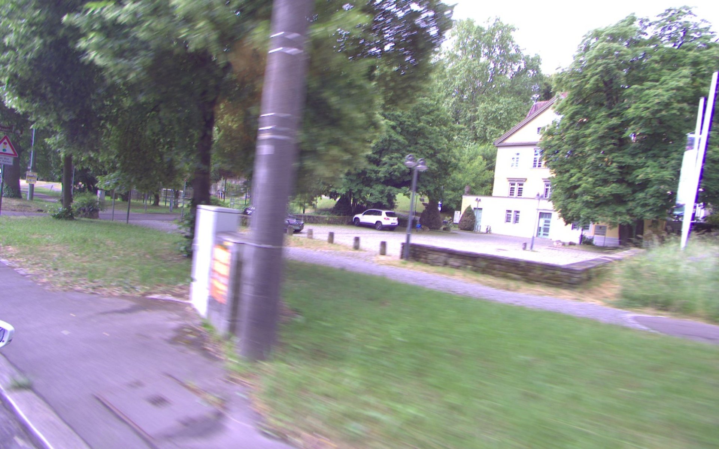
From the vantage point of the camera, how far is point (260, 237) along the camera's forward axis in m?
3.31

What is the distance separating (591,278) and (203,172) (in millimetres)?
11142

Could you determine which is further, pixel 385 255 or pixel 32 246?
pixel 385 255

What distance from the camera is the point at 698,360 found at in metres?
4.52

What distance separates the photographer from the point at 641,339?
5.49 meters

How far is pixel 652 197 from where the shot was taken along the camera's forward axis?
24230mm

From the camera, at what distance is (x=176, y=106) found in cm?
618

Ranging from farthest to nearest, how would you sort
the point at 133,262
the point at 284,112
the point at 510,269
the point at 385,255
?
the point at 385,255
the point at 510,269
the point at 133,262
the point at 284,112

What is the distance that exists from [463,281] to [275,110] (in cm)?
873

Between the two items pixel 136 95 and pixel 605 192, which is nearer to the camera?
pixel 136 95

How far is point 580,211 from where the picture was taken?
26.3m

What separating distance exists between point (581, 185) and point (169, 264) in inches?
1064

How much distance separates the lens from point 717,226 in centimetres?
3262

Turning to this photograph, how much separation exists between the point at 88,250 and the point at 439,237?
965 inches

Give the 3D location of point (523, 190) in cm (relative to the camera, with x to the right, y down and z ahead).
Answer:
(1929, -505, 4394)

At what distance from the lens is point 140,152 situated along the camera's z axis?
11323 mm

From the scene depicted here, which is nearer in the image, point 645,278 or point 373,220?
point 645,278

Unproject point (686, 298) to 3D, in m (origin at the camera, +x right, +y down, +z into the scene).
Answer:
(7.77, 1.47, 8.83)

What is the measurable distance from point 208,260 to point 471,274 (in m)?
9.06

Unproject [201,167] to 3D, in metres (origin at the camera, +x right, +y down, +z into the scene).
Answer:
(-3.59, -1.46, 8.32)

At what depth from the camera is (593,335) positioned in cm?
533

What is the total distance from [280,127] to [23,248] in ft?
27.9

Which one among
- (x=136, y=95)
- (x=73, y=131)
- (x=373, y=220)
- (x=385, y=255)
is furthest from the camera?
(x=373, y=220)
